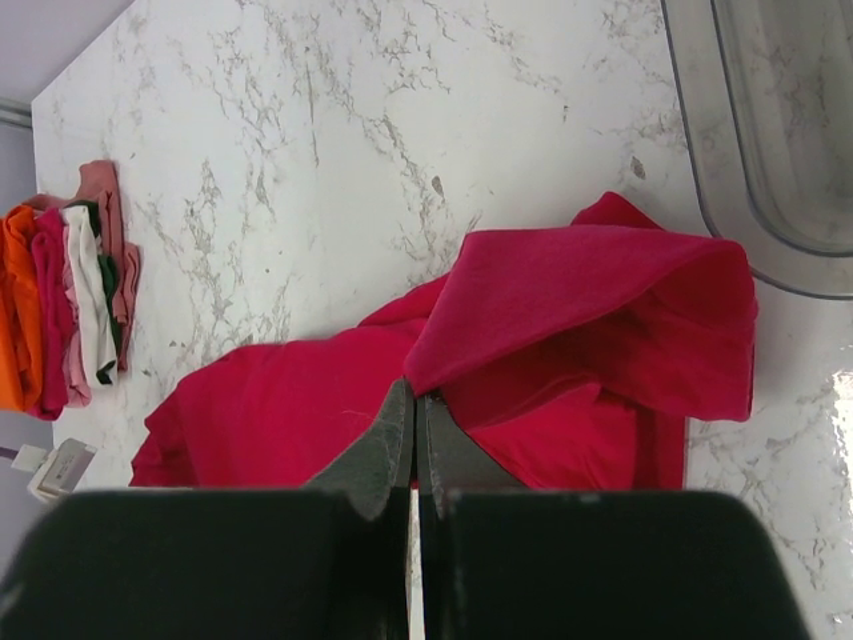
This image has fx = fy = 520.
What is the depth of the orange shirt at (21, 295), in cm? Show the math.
Physical size ~ 21.8 cm
Endpoints: (21, 206), (21, 410)
Size in the image = 410 - 206 = 204 px
Distance = focal length * physical size / size in the image = 520 * 21.8 / 204 = 55.6 cm
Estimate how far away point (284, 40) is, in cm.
43.6
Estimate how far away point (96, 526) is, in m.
0.033
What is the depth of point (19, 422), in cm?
74.4
